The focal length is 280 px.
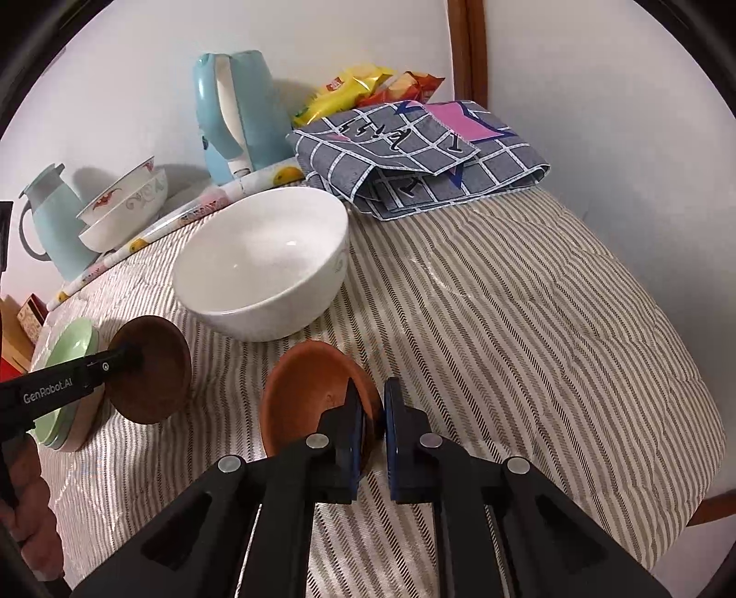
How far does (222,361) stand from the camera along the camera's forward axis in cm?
18.0

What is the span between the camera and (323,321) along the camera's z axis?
0.191 metres

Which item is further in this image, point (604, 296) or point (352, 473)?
point (604, 296)

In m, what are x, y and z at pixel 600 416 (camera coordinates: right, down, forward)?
(0.140, 0.064, 0.124)

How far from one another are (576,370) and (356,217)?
8.95 inches

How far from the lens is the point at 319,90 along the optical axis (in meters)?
0.361

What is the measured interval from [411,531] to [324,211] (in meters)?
0.200

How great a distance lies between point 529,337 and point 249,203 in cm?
22.7

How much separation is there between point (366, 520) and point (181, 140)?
0.609 m

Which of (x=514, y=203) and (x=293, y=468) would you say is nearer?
(x=293, y=468)

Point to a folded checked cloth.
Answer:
(423,155)

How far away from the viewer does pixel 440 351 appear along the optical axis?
0.550 feet

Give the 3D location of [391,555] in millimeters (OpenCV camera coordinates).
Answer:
(8, 118, 100)

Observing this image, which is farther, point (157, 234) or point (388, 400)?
point (157, 234)

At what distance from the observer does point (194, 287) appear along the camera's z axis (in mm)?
158

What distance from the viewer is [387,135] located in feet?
0.919

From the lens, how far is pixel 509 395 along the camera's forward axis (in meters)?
0.144

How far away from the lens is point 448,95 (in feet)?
1.493

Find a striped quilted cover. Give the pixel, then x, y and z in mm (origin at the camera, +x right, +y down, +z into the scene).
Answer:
[529,322], at (106, 6, 173)
